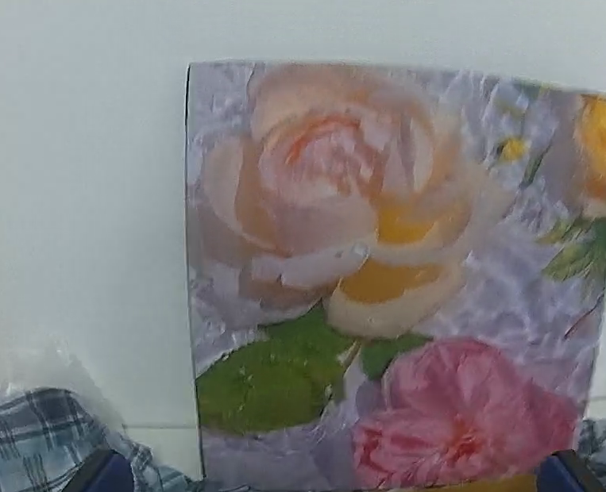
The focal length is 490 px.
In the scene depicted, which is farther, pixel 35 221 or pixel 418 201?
pixel 35 221

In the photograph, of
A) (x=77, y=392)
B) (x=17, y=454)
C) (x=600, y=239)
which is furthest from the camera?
(x=77, y=392)

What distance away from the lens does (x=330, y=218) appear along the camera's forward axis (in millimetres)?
300

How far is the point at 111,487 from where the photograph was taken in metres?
0.096

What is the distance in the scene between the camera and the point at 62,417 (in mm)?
302

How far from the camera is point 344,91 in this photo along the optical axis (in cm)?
29.2

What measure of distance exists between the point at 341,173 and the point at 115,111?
0.156 m

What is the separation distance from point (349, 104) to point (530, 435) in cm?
27.0

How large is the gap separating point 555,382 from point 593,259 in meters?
0.095

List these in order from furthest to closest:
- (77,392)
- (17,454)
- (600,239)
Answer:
(77,392), (600,239), (17,454)

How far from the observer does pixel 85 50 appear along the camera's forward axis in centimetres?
28.8

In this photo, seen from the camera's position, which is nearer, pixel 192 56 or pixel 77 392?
pixel 192 56

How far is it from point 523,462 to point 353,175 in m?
0.249

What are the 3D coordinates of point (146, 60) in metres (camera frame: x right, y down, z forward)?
(-0.103, -0.123, 0.294)

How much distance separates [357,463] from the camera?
12.58 inches

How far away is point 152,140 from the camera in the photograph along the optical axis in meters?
0.311

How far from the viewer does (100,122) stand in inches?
11.98

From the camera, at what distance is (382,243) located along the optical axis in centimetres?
30.2

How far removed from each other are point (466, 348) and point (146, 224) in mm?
235

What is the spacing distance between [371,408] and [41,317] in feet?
0.867

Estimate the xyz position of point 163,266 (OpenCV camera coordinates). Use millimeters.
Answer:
(-100, 13, 339)

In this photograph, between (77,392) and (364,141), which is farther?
(77,392)

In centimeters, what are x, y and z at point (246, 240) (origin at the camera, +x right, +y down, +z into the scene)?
(-3.5, -0.3, 30.2)
